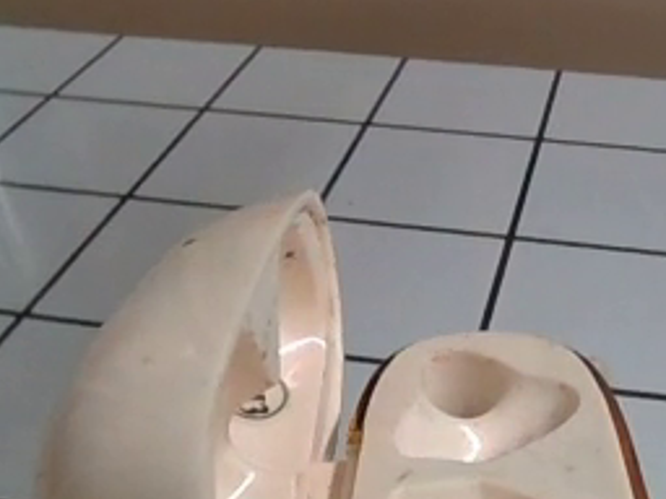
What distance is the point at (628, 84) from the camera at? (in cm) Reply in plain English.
The camera sees the point at (628, 84) at a depth of 61.6 centimeters.
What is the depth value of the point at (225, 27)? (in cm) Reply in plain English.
From the lens, the point at (225, 27) is about 76.9 centimeters away.
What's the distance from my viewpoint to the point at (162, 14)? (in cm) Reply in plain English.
Looking through the camera, the point at (162, 14) is about 78.0 centimeters away.
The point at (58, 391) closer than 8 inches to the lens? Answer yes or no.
No
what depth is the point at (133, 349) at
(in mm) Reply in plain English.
The point at (133, 349) lies at roughly 67 millimeters from the camera.
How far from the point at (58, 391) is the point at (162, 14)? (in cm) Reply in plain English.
Measured point to point, the point at (162, 14) and the point at (58, 391) are 42.2 centimeters apart.
